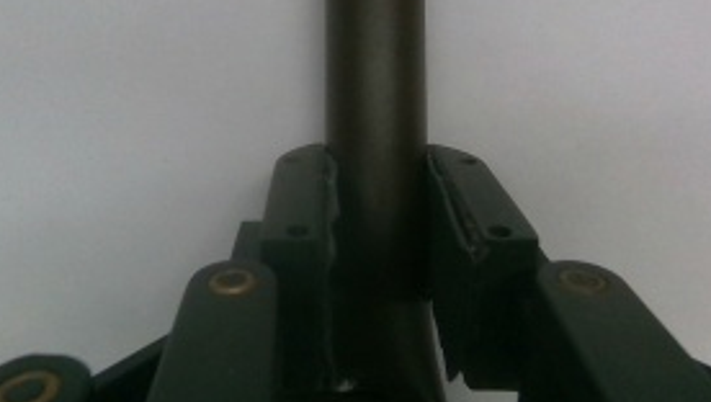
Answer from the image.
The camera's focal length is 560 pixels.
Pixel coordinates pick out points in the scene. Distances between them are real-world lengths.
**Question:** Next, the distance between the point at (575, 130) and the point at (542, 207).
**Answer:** 2 centimeters

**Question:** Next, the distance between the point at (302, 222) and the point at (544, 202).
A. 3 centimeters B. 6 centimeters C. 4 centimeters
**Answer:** B.

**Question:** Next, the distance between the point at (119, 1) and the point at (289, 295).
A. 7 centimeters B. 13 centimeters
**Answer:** A.

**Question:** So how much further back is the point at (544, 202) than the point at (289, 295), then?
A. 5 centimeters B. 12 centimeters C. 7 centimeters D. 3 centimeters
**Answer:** A.

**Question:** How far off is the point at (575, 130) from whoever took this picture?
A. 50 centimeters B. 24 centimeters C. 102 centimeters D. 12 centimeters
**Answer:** D.

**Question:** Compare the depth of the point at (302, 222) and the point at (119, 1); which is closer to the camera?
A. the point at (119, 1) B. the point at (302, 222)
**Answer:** B.

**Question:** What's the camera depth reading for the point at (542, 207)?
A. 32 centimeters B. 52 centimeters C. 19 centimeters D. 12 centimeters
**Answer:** D.

